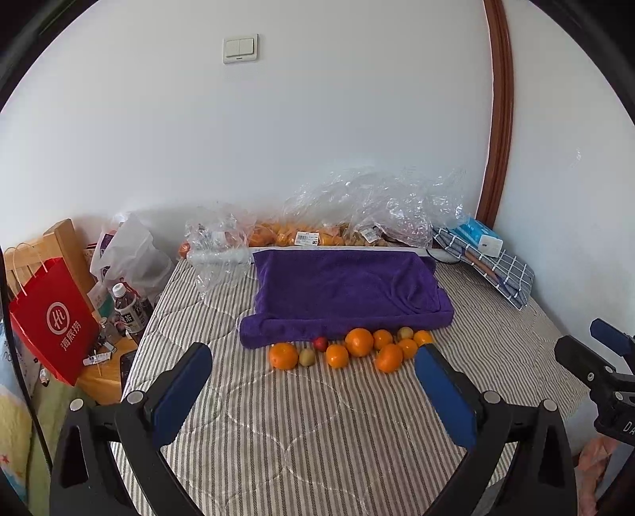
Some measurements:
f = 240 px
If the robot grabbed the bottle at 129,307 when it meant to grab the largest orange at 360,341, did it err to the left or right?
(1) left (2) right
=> 1
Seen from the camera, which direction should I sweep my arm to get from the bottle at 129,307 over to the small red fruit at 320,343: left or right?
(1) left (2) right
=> 2
